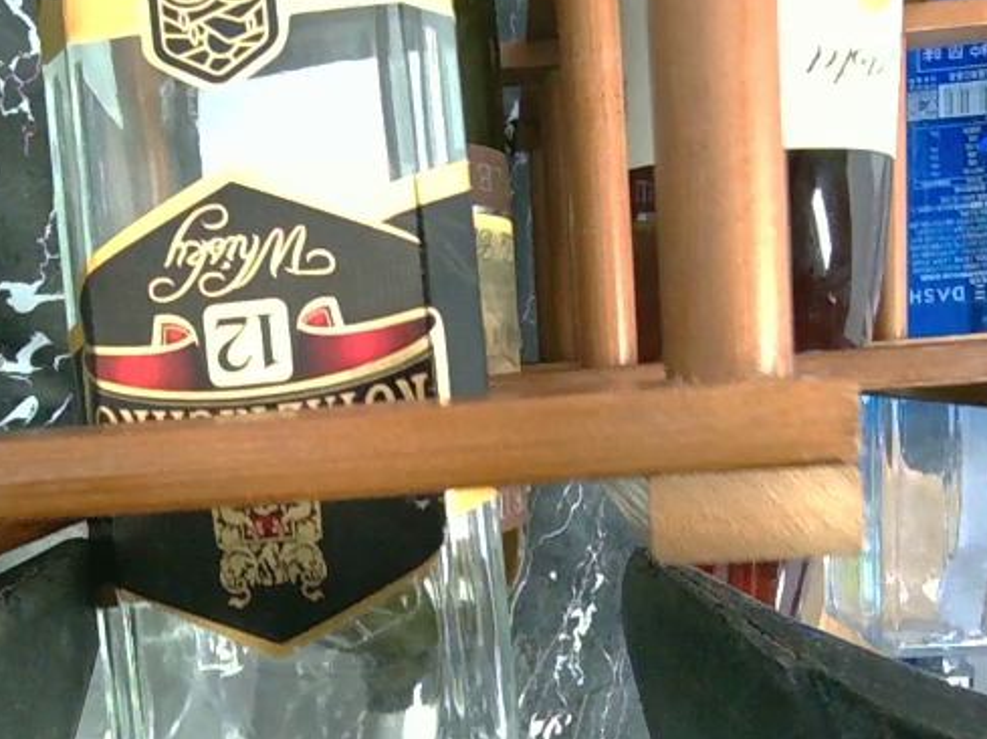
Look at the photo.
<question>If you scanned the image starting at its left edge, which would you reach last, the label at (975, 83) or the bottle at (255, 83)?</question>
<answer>The label.</answer>
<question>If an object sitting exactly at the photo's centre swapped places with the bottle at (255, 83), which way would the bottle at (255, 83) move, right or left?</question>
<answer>Right.</answer>
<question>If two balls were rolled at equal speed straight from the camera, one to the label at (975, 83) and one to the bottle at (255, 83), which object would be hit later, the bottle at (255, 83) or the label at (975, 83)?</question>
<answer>The label.</answer>
